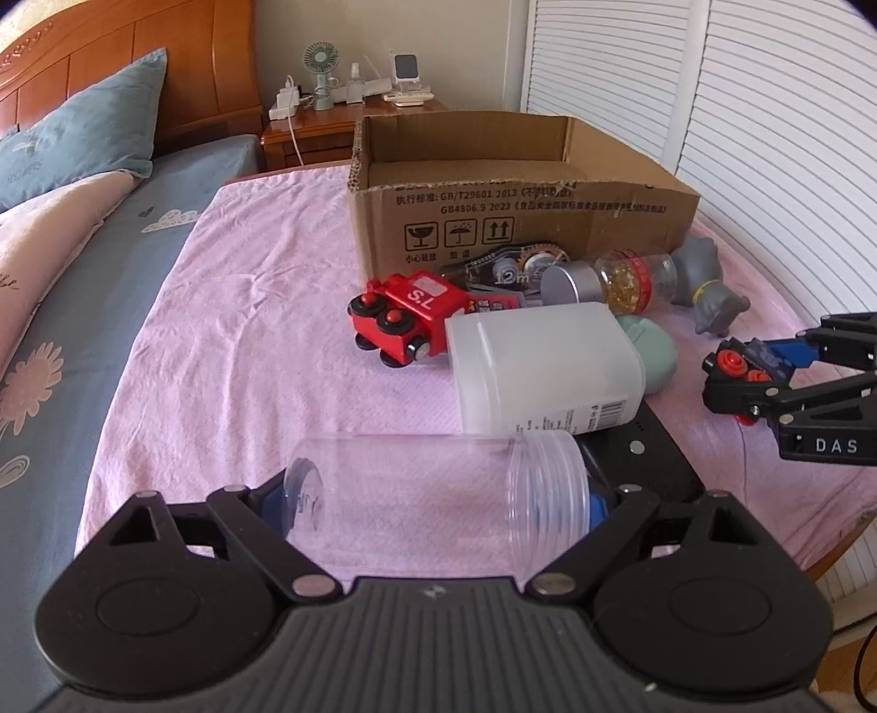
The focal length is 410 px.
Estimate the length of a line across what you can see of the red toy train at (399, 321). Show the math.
Actual size ≈ 5.5 cm
Opposite edges: (381, 359), (425, 270)
Size in the image = √((425 - 381)² + (359 - 270)²) = 99 px
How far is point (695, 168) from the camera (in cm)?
54.1
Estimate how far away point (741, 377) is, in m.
0.172
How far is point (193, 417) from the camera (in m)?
0.200
